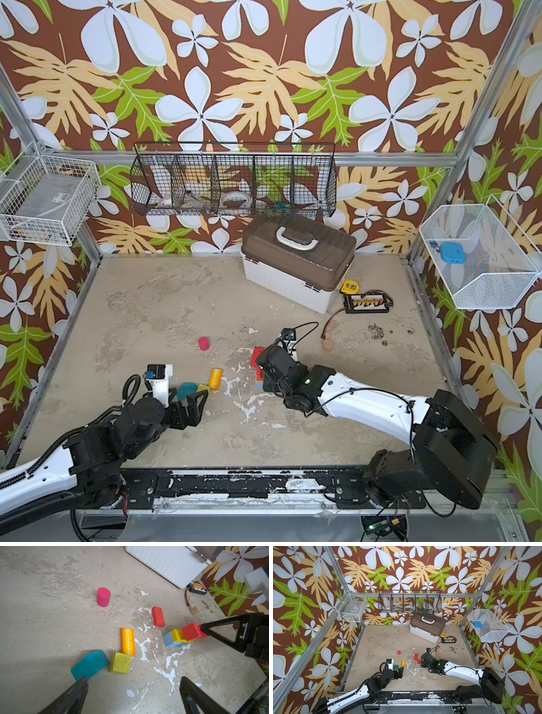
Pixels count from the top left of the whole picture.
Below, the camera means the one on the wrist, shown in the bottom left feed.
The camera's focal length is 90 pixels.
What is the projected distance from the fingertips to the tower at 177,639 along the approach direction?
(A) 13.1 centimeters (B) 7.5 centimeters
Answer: A
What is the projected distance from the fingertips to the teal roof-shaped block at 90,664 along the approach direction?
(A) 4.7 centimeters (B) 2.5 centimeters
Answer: A
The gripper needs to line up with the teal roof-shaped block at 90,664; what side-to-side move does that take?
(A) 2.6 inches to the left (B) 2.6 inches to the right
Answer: A
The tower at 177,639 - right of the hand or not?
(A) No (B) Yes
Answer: B
